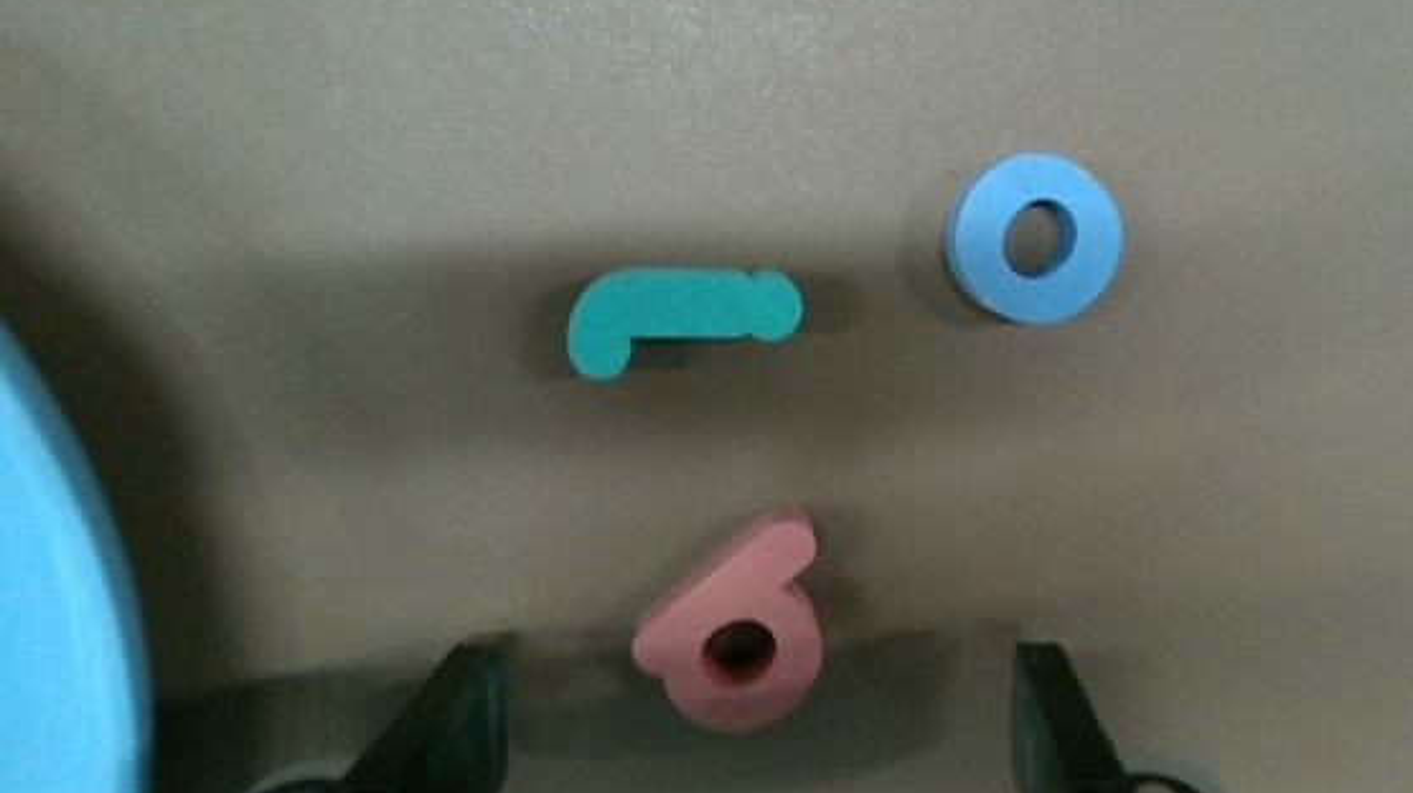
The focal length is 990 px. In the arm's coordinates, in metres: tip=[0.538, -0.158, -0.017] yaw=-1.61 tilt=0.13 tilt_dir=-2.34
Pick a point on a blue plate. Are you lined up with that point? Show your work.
Blue plate: at (77, 692)
Where the gripper would land: (759, 675)
Gap right in the picture ≈ -0.086 m
Gap up in the picture ≈ 0.022 m
Picture right, in the arm's axes = (cos(yaw), sin(yaw)) = (cos(-1.61), sin(-1.61)) = (-0.039, -0.999)
Picture up, in the arm's axes = (-sin(yaw), cos(yaw)) = (0.999, -0.039)
Move = gap right × picture right + gap up × picture up = -0.086 × (-0.039, -0.999) + 0.022 × (0.999, -0.039) = (0.025, 0.085) m
New position = tip + move = (0.538, -0.158) + (0.025, 0.085) = (0.563, -0.073) m
Distance to move = √(0.025² + 0.085²) = 0.089 m
Lined up (within 0.02 m)? 0.089 ≥ 0.02, so no
